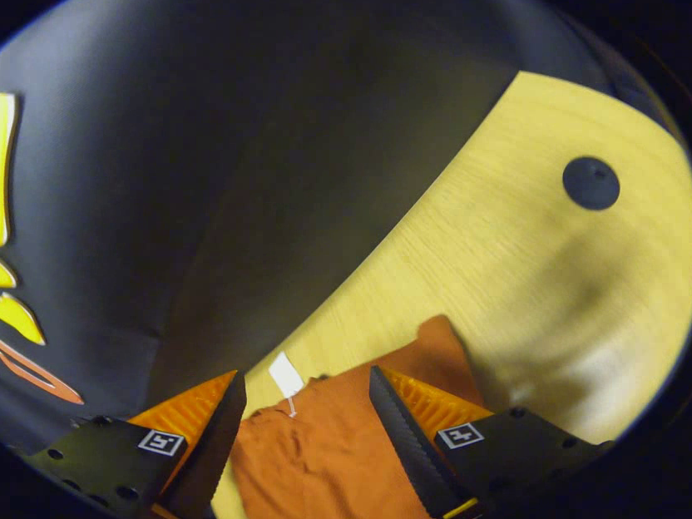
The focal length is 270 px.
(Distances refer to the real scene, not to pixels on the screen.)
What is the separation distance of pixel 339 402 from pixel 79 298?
0.925 ft

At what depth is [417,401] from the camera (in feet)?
0.35

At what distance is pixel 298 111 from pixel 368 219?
134 mm

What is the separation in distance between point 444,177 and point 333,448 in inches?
13.18

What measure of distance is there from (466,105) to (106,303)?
411mm

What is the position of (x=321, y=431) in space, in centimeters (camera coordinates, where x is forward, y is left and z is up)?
(23.2, 1.7, -20.8)

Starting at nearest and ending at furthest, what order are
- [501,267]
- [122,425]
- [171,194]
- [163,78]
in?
[122,425], [163,78], [171,194], [501,267]

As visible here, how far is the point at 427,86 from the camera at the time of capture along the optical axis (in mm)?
175

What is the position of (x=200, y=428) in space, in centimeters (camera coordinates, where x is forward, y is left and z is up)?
(7.2, 5.2, -7.5)

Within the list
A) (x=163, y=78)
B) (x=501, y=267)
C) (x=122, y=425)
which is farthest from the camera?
(x=501, y=267)

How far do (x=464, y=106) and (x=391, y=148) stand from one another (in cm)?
10.2

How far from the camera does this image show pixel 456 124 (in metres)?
0.22

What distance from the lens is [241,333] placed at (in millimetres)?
299

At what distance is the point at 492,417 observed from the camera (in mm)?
74

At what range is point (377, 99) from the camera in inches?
6.64

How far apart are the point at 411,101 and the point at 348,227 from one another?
5.62 inches

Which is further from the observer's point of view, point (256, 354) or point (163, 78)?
point (256, 354)

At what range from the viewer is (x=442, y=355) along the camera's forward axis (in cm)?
19.2

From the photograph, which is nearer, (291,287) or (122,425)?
(122,425)

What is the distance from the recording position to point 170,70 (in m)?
0.09

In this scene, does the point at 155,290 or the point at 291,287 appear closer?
the point at 155,290

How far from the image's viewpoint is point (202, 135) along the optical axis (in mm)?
134

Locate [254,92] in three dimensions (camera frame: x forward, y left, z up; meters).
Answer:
(0.130, 0.052, 0.119)
